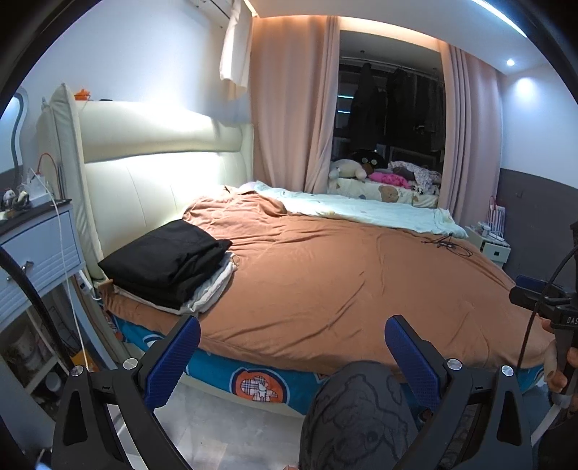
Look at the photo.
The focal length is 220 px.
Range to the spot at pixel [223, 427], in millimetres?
Approx. 510 mm.
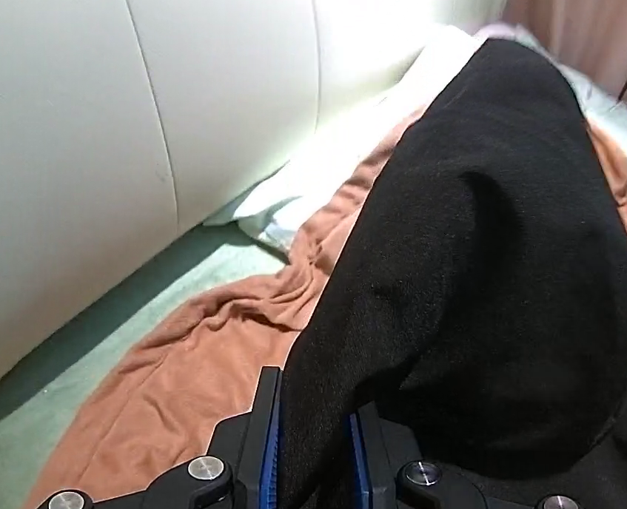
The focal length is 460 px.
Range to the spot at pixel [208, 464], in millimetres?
Approx. 75 mm.
